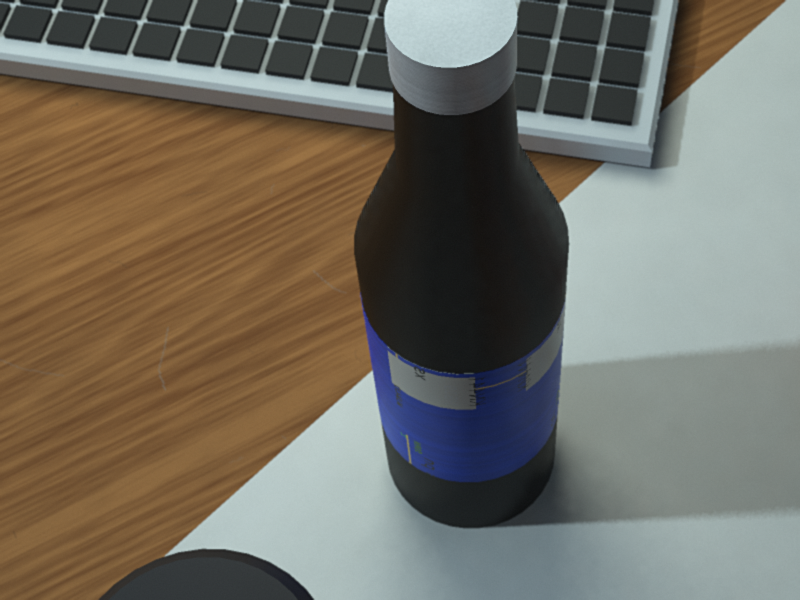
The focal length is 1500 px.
Work out how far the bottle near (x=462, y=272) is from the camera's viewpoint. Use a full sentence. Along the camera's viewing axis, the bottle near (x=462, y=272) is 39.0 centimetres out.
From the camera's point of view, which is nearer: the surface at (x=591, y=38) or the surface at (x=331, y=547)? Use a full sentence. Measured from the camera, the closer of the surface at (x=591, y=38) and the surface at (x=331, y=547) is the surface at (x=331, y=547).
Which is the far one, the surface at (x=562, y=403) or the surface at (x=209, y=565)? Use a full sentence. Between the surface at (x=562, y=403) and the surface at (x=209, y=565), the more distant from the lens is the surface at (x=562, y=403).
What's the range from the camera to the surface at (x=418, y=338)? Use a full sentence. Looking through the camera, the surface at (x=418, y=338) is about 41.1 centimetres away.
I want to know how far the surface at (x=747, y=450) is from the camera. Use a full sentence. Judging by eye, the surface at (x=747, y=450) is 53.0 centimetres from the camera.
what is distance of the surface at (x=726, y=449) to the camera
Use a full sentence. The photo places the surface at (x=726, y=449) at a depth of 53.1 centimetres.
